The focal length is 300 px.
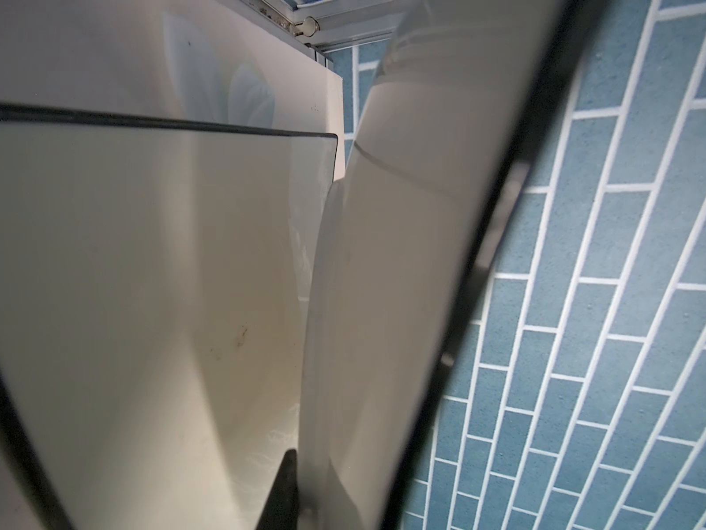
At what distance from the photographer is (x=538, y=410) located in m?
0.427

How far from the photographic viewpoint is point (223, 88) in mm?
139

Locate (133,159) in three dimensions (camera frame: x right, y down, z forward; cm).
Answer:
(-7.4, -3.3, 9.4)

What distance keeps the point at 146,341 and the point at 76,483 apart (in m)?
0.043

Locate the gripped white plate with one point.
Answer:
[386, 275]

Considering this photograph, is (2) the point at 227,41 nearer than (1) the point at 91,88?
No

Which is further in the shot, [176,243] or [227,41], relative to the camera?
[227,41]

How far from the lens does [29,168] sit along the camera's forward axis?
67 millimetres

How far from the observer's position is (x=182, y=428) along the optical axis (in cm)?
11.6

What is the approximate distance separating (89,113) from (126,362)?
73 mm

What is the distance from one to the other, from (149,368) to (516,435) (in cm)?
50.6

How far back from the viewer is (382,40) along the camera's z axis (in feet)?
1.088

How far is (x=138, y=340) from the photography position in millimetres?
95

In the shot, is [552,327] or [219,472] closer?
[219,472]

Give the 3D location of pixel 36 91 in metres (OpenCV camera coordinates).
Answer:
(-0.080, -0.041, 0.069)

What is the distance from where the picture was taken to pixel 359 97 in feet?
1.158

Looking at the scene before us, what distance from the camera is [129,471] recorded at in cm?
9.1

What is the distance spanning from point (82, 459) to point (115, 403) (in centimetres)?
1.6
